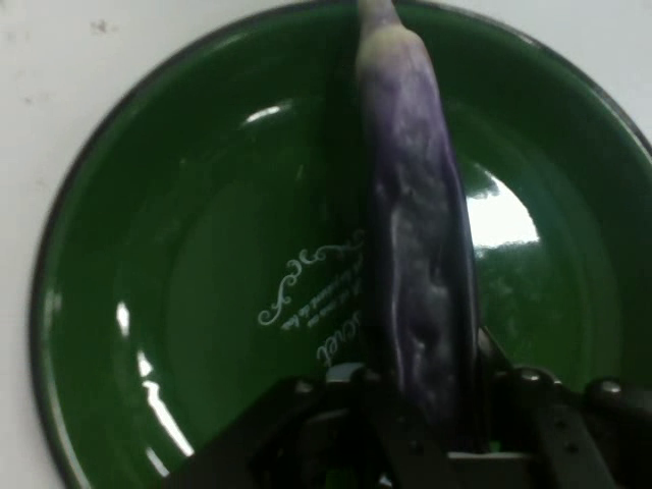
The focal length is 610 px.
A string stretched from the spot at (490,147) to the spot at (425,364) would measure 126 millimetres.
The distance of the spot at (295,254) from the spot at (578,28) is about 155 millimetres.
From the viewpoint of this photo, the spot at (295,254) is 241 millimetres away.
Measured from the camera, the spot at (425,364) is 154 millimetres away.
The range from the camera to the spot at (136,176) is 232 millimetres.
